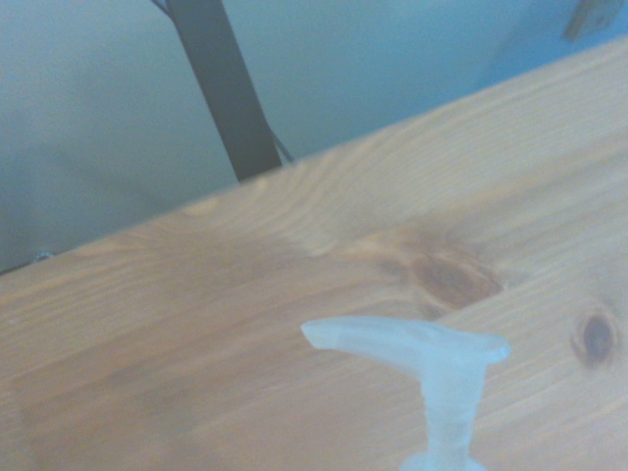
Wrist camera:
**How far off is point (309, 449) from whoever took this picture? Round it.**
It's 9 in away.

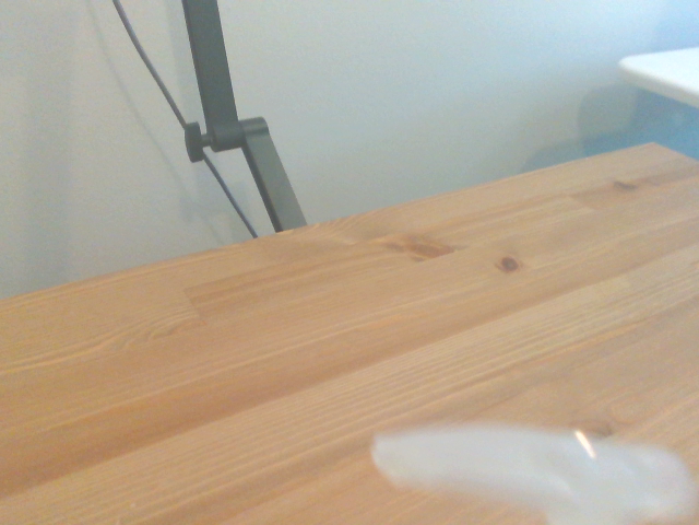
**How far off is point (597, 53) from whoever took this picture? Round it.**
It's 41 in away.

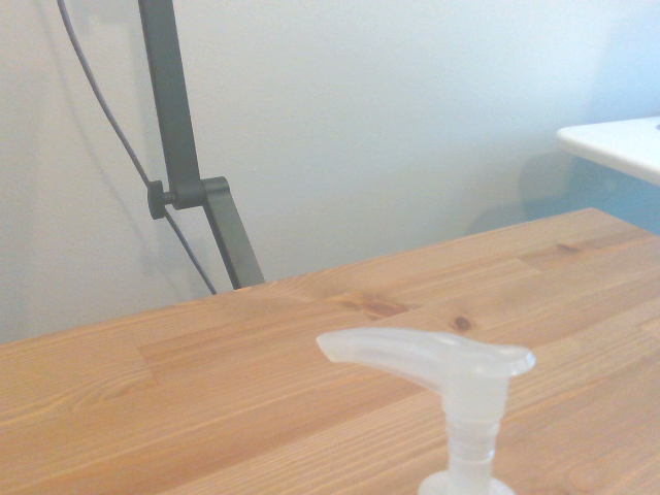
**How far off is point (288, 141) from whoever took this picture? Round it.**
It's 32 in away.

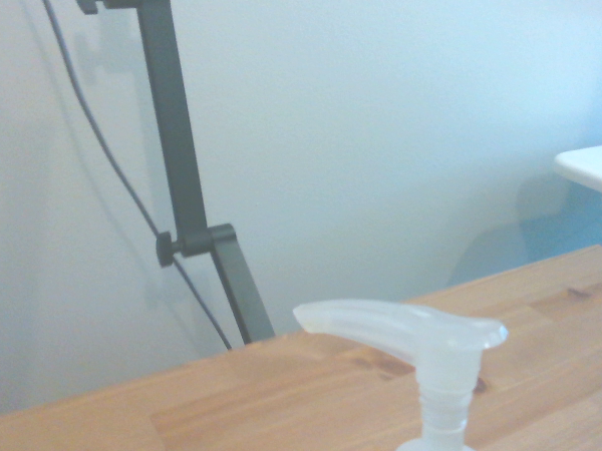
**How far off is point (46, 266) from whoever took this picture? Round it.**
It's 27 in away.

